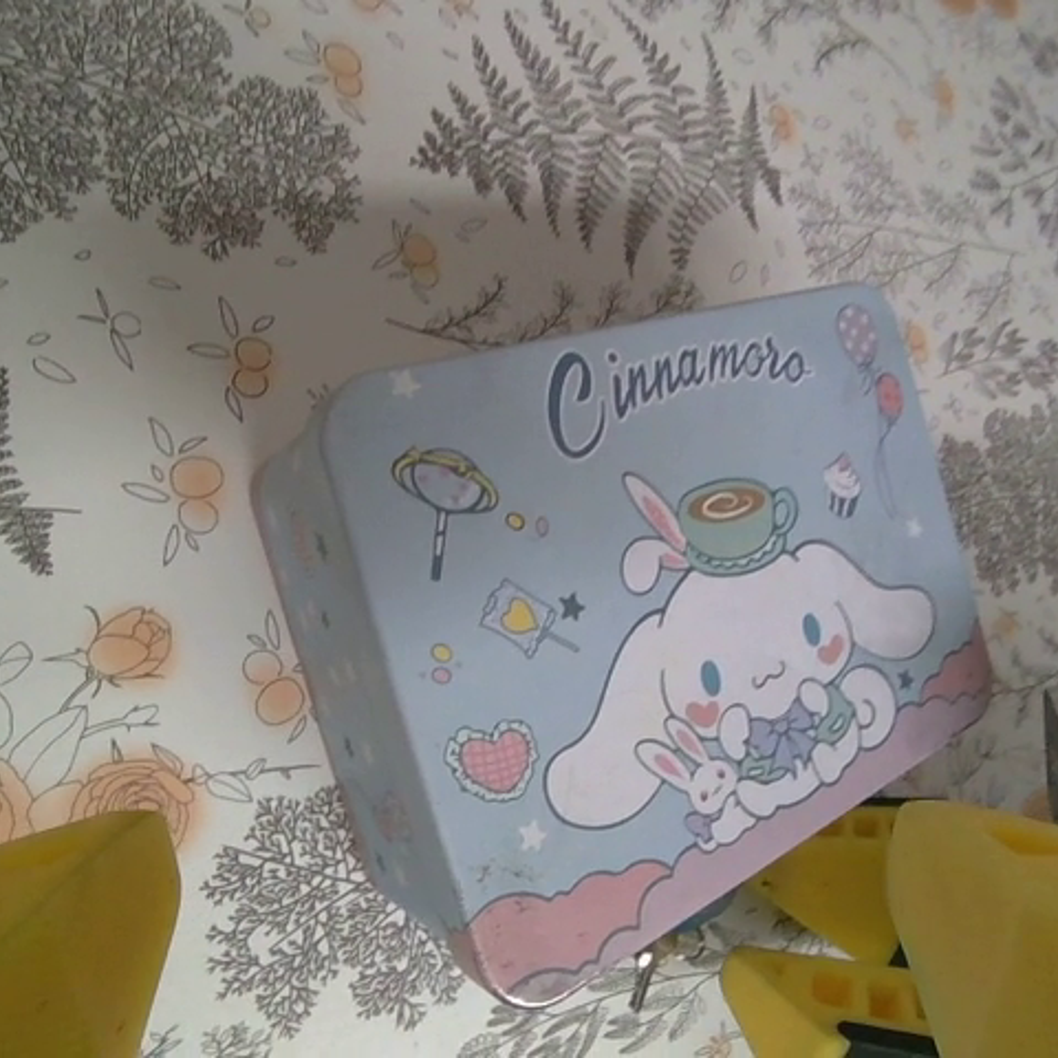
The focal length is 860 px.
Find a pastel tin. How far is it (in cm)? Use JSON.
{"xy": [627, 589], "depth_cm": 18.6}
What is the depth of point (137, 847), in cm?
8.6
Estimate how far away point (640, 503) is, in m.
0.19
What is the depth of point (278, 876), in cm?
21.7
